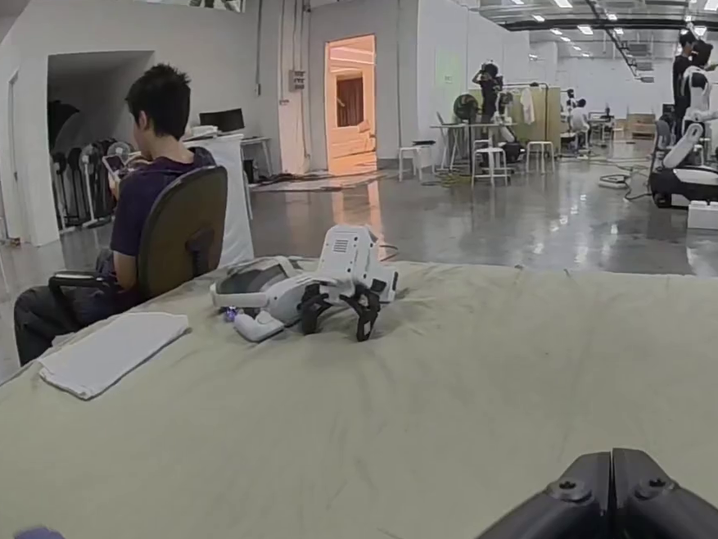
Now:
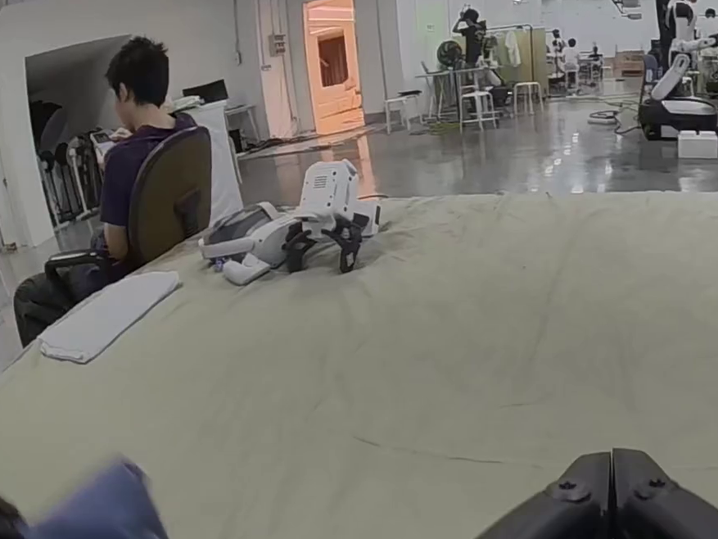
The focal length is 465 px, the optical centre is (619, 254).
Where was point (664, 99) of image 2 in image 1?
[676, 168]
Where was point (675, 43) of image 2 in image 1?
[689, 112]
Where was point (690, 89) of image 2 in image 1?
[701, 157]
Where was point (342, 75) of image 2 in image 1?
[358, 117]
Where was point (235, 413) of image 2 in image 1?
[249, 487]
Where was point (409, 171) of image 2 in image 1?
[418, 222]
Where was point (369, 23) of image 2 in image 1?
[389, 68]
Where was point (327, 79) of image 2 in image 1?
[343, 120]
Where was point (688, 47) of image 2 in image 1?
[701, 116]
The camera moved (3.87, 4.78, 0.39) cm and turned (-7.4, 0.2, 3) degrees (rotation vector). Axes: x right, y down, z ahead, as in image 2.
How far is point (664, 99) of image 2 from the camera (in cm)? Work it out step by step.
In image 1: (676, 168)
Lens distortion: small
Without the rotation = (676, 168) rotated by (7.4, -0.2, -3) degrees = (670, 101)
Shift in x = 670 − 664 = 6 px, too small to triangulate
Estimated depth ≈ 408.5 cm
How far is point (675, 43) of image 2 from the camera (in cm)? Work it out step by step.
In image 1: (689, 112)
Lens distortion: too large to triangulate
Estimated depth ≈ 378.1 cm
